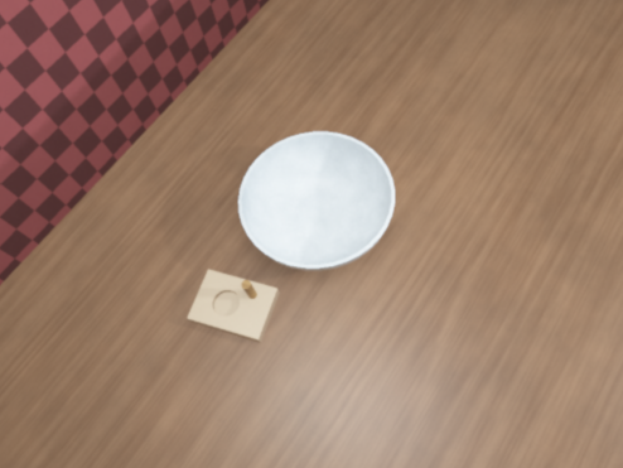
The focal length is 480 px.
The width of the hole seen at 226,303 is 27 millimetres.
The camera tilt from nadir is 27 degrees.
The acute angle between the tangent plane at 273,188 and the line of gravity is 45 degrees.
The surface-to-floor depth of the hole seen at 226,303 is 5 millimetres.
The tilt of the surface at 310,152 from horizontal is 61 degrees.
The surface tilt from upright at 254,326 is 89 degrees.
